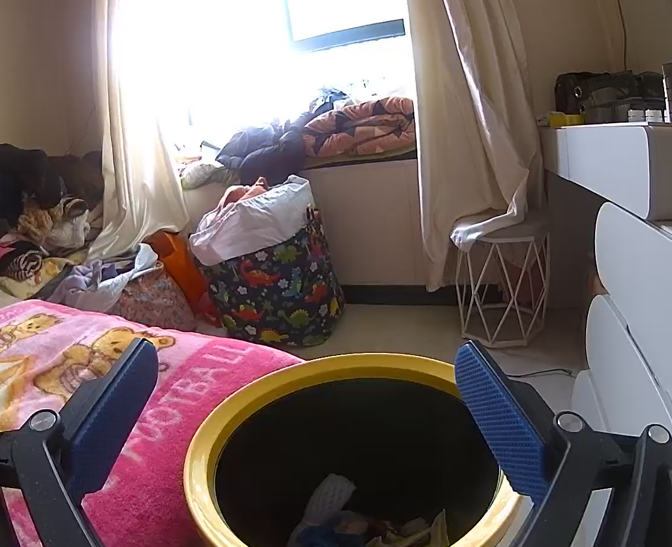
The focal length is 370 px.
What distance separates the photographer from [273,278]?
1.309m

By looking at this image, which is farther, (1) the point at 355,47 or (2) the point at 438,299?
(1) the point at 355,47

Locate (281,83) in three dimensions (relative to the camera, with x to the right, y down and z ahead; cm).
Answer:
(-35.1, -126.2, 220.7)

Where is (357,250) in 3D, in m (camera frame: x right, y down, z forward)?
(0.096, -0.099, 1.638)

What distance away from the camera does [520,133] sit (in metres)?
1.077

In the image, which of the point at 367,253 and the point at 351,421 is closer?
the point at 351,421

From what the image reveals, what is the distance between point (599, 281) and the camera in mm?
895

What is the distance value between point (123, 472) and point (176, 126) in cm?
225.1

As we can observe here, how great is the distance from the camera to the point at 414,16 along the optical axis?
1.059m

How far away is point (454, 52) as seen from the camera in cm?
106.6

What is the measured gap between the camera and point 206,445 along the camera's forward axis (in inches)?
10.97

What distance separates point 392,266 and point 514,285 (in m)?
0.564

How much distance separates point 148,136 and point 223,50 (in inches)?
42.20

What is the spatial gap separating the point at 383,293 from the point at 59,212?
167.2cm

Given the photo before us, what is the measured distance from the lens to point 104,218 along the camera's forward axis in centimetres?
170.4

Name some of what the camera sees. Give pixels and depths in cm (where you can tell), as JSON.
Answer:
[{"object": "dinosaur-print laundry bag", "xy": [280, 280], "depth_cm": 131.8}, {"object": "white wire stool", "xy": [501, 280]}, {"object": "cluttered vanity", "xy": [657, 146]}]

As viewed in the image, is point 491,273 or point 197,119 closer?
point 491,273

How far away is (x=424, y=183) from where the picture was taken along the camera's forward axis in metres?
1.272
